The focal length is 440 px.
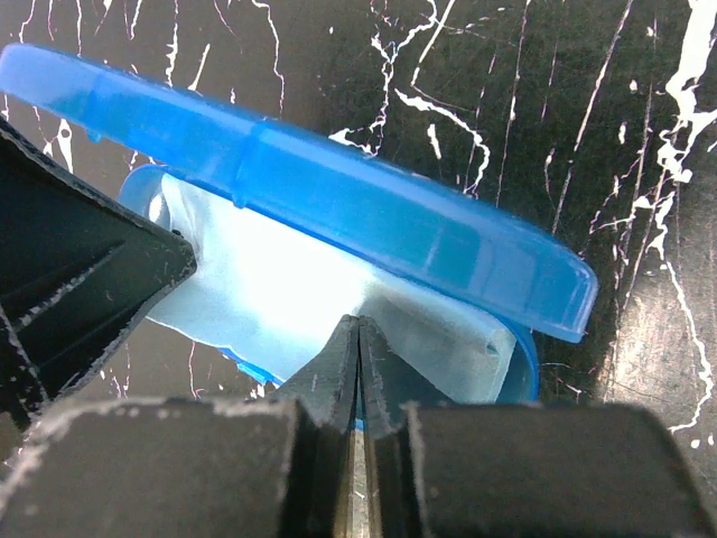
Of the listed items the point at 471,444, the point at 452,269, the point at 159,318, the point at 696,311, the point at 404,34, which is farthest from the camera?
the point at 159,318

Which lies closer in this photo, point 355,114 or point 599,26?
point 599,26

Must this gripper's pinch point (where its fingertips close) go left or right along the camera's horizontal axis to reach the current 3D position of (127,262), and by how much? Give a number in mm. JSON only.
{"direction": "left", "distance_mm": 72}

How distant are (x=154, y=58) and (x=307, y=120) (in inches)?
3.29

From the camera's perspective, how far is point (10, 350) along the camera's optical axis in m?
0.093

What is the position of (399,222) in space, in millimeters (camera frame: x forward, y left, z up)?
(89, -7, 10)

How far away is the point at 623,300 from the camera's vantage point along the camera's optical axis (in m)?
0.121

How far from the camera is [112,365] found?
0.707ft

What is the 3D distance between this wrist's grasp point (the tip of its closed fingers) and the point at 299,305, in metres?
0.023

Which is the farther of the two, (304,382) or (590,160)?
(590,160)

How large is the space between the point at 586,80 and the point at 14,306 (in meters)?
0.157

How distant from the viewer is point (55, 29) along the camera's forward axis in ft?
0.690

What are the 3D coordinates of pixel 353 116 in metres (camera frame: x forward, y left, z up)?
(0.150, 0.003, 0.054)

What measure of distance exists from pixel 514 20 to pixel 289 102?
79 millimetres

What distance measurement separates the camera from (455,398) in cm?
13.3

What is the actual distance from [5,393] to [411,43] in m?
0.143

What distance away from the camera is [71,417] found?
33mm

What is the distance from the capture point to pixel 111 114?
10.6 centimetres

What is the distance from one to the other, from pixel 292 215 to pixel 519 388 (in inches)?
3.28

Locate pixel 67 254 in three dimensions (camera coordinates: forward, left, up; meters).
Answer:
(0.118, 0.080, 0.005)

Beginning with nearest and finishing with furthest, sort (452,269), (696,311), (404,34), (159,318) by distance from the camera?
(452,269)
(696,311)
(404,34)
(159,318)

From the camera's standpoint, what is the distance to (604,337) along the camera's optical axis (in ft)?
0.406

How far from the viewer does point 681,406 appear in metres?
0.117

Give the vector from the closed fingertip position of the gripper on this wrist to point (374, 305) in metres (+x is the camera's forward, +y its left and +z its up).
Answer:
(-0.007, -0.006, 0.009)

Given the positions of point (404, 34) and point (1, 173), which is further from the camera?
point (404, 34)

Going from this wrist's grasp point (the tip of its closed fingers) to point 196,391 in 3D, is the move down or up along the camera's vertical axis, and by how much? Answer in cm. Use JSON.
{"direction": "down", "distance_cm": 3.3}

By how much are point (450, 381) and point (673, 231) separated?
0.240 feet
